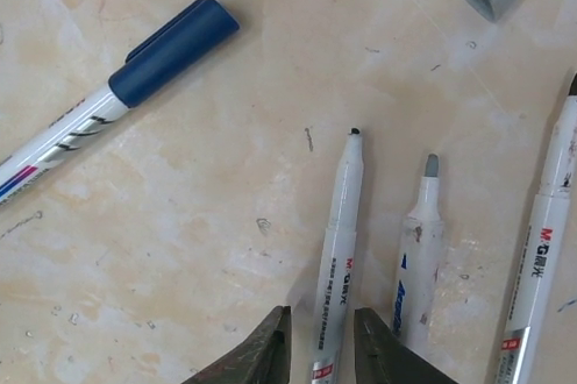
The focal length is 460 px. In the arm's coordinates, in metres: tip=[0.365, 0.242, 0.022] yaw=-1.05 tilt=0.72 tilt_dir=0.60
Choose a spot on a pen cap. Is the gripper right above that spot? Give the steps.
Pen cap: pixel (205, 23)
Where the gripper would land: (324, 315)
Error right in the image ≈ -0.034 m
Error up in the image ≈ 0.087 m
Image right, in the arm's axes = (cos(yaw), sin(yaw)) = (cos(-1.05), sin(-1.05)) = (0.498, -0.867)
Image up, in the arm's axes = (-sin(yaw), cos(yaw)) = (0.867, 0.498)
Move = error right * image right + error up * image up = -0.034 * (0.498, -0.867) + 0.087 * (0.867, 0.498) = (0.058, 0.073) m
New position = tip + move = (0.365, 0.242) + (0.058, 0.073) = (0.423, 0.315) m
Length of the move = sqrt(0.058^2 + 0.073^2) = 0.093 m
Lined up (within 0.02 m)? 0.093 >= 0.02, so no
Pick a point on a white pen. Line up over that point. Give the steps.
White pen: pixel (549, 214)
Where the gripper would land: (324, 315)
Error right in the image ≈ 0.067 m
Error up in the image ≈ 0.034 m
Image right, in the arm's axes = (cos(yaw), sin(yaw)) = (cos(-1.05), sin(-1.05)) = (0.498, -0.867)
Image up, in the arm's axes = (-sin(yaw), cos(yaw)) = (0.867, 0.498)
Move = error right * image right + error up * image up = 0.067 * (0.498, -0.867) + 0.034 * (0.867, 0.498) = (0.063, -0.041) m
New position = tip + move = (0.365, 0.242) + (0.063, -0.041) = (0.428, 0.201) m
Length of the move = sqrt(0.063^2 + (-0.041)^2) = 0.075 m
Lined up before moving (within 0.02 m)? 0.075 >= 0.02, so no
